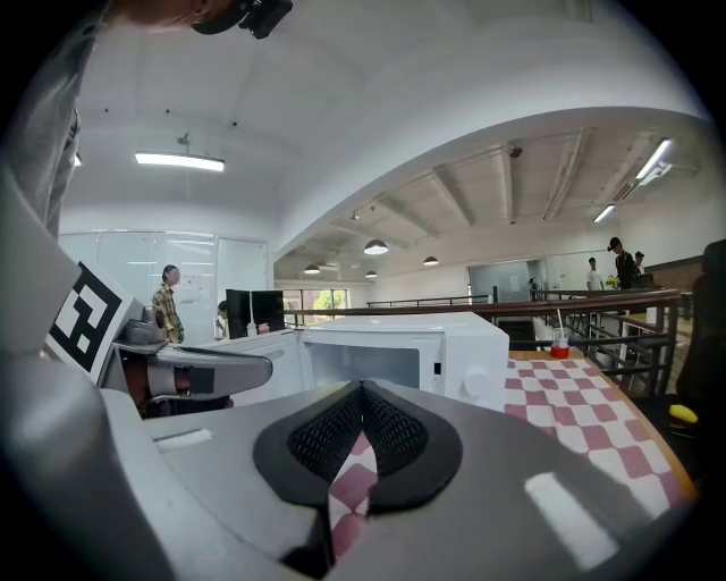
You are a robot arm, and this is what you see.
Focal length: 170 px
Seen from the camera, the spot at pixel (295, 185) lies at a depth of 262.1 centimeters.
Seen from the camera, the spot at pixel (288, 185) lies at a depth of 281.9 centimeters.
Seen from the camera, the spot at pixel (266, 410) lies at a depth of 6.6 centimeters.
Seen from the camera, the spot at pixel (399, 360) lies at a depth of 56.8 centimeters.
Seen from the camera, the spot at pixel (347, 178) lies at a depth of 171.0 centimeters.
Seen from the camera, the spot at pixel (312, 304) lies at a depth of 491.5 centimeters.
